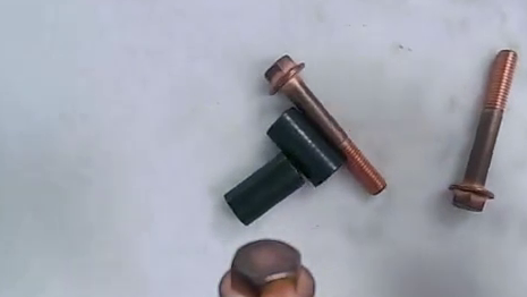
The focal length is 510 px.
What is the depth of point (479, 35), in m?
0.24
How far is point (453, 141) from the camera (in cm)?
24.6
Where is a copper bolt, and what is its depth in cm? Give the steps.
Position in the image: (283, 77)
Edges: (273, 64), (372, 165)
Size in the image = sqrt((372 - 273)**2 + (165 - 64)**2) = 141 px
Real size ~ 6.8 cm
Depth = focal length * real size / size in the image = 510 * 6.8 / 141 = 24.6 cm
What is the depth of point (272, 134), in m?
0.24
